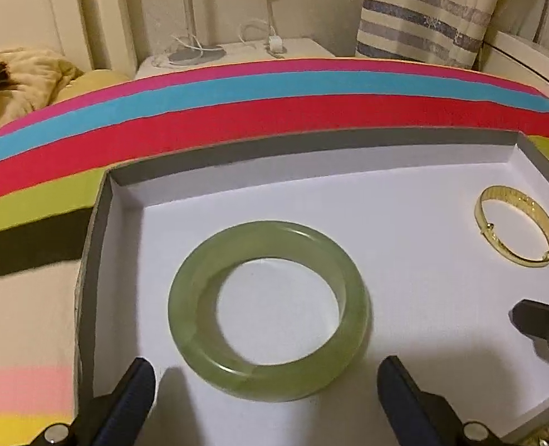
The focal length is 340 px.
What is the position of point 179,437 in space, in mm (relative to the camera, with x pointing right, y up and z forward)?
(-35, -77, 103)

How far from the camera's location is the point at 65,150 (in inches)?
9.91

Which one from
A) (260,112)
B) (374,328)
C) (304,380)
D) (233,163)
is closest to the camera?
(304,380)

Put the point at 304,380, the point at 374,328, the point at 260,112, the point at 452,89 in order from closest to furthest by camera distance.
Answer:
the point at 304,380 < the point at 374,328 < the point at 260,112 < the point at 452,89

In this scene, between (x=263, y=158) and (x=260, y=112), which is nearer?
(x=263, y=158)

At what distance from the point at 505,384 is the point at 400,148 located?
0.148 metres

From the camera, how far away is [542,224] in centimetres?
18.0

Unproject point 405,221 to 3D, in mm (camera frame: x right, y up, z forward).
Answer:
(72, 3, 180)

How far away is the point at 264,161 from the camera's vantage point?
19.0 cm

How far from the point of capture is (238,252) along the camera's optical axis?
0.157 m

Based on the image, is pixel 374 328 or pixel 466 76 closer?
pixel 374 328

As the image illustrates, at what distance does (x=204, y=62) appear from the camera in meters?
0.790

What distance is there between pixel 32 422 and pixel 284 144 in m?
0.188

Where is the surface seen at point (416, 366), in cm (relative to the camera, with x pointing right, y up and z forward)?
(5.9, -5.7, 12.3)

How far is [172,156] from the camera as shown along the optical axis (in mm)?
176

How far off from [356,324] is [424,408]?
0.167 feet

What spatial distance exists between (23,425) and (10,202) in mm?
178

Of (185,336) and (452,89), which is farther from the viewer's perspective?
(452,89)

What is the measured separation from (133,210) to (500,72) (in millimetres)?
699

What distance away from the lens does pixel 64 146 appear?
0.843ft

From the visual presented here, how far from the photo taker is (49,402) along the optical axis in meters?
0.110

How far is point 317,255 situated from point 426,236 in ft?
0.217

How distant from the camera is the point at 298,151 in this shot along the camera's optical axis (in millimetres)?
191
